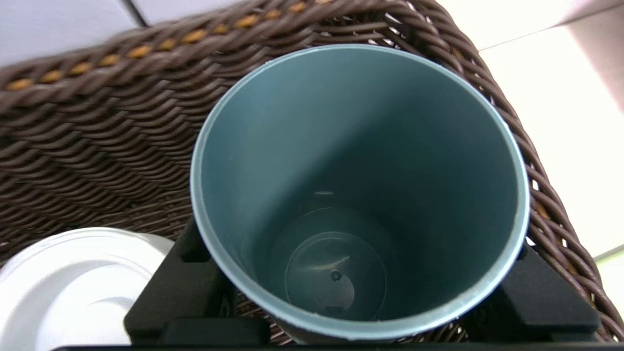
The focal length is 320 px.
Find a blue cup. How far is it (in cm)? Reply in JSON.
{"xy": [360, 193], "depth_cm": 13.4}
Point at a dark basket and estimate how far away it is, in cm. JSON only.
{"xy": [107, 104], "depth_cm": 12.6}
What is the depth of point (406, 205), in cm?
11.6
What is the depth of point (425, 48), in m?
0.128
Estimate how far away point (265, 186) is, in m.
0.111
